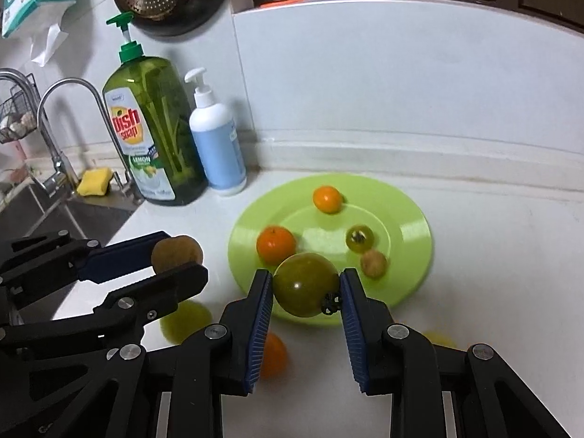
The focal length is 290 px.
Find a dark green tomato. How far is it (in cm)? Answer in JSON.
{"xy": [302, 281], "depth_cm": 11.2}
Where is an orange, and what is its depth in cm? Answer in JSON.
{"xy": [276, 243], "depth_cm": 28.5}
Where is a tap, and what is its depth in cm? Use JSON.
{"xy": [62, 175], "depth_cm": 50.3}
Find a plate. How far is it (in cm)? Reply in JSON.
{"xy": [378, 205], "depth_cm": 34.6}
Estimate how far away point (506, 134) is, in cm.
33.7
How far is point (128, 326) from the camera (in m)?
0.087
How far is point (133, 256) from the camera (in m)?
0.136
